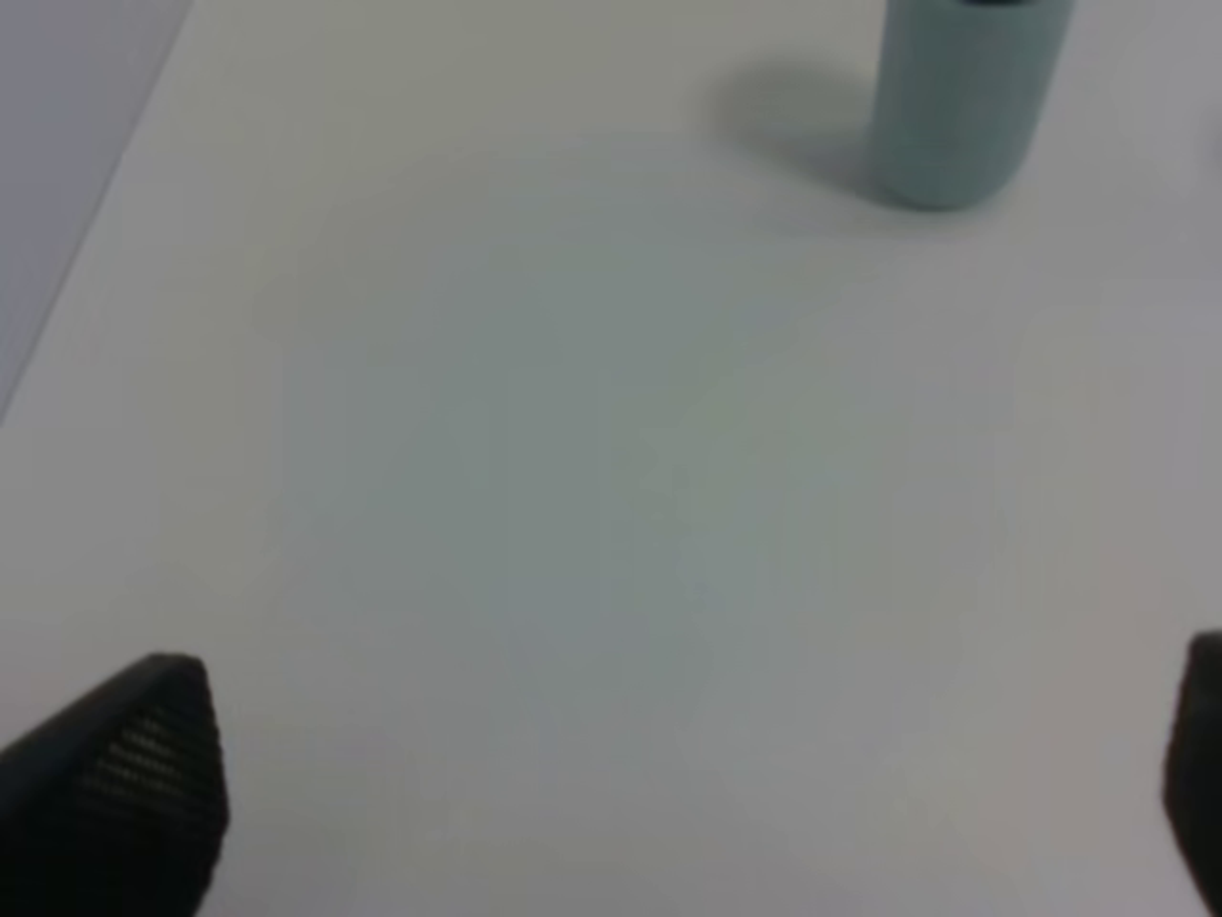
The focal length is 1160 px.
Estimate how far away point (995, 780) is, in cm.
32.0
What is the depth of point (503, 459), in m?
0.41
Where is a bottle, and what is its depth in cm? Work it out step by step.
Location: (969, 65)
Edges: (879, 88), (1041, 110)
Size in the image = √((1041 - 879)² + (110 - 88)²) = 163 px
True size ≈ 6.0 cm
Depth = focal length · true size / size in the image = 1160 · 6.0 / 163 = 42.7 cm
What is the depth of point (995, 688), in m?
0.34
